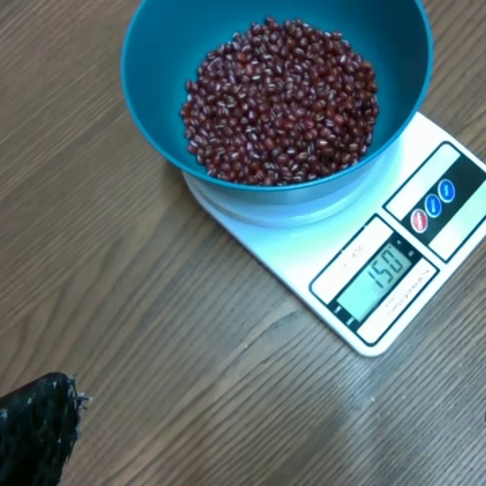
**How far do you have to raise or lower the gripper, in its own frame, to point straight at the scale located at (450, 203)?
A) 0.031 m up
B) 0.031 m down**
B

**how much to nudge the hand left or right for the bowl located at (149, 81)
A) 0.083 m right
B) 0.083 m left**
B

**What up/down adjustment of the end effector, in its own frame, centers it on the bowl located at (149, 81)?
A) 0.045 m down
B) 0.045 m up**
B

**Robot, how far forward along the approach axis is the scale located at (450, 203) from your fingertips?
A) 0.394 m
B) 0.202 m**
B

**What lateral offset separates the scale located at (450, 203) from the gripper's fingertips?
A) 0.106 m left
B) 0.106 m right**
B

